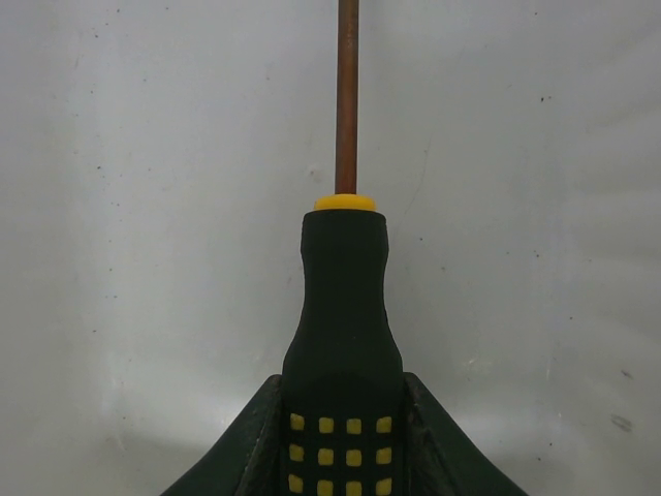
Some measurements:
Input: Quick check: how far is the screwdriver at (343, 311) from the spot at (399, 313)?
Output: Approx. 3.7 centimetres.
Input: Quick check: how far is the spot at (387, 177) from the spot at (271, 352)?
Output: Approx. 6.0 centimetres.
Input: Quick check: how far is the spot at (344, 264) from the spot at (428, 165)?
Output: Approx. 4.4 centimetres.
